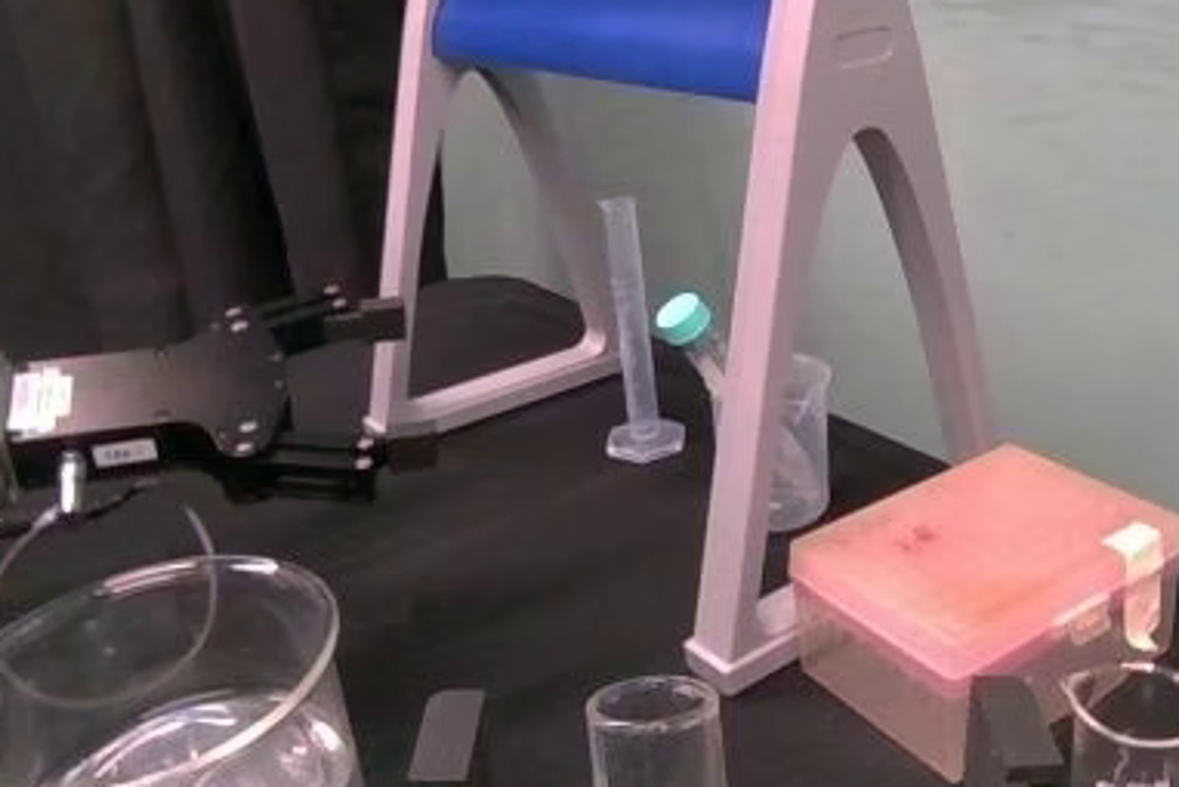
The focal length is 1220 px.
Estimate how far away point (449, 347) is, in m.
0.800
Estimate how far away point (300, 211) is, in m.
1.002
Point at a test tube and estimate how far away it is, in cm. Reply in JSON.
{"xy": [640, 439], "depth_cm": 63.4}
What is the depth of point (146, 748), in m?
0.326
